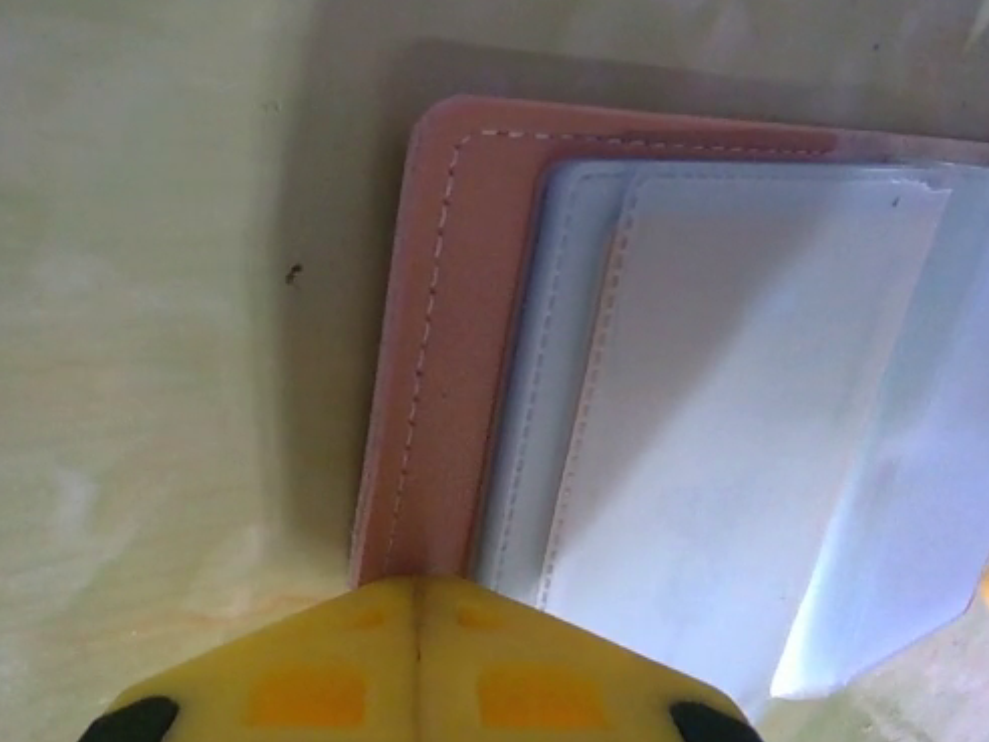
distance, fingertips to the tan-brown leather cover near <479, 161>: 0.050 m.
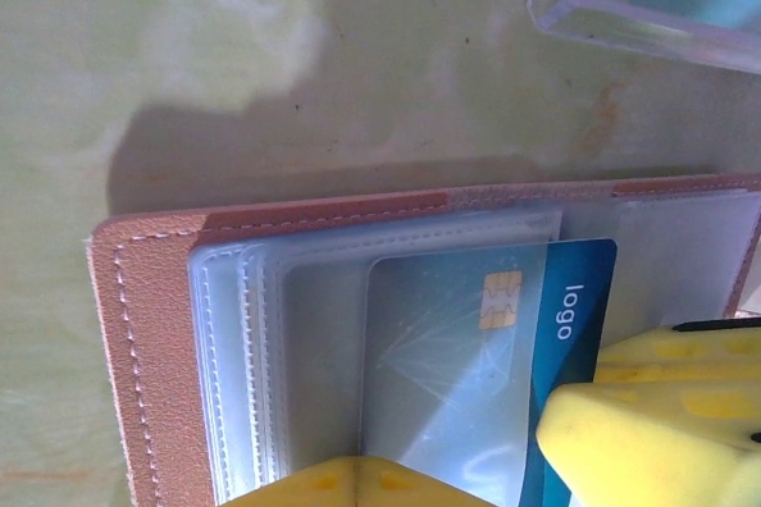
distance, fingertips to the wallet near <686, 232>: 0.089 m.
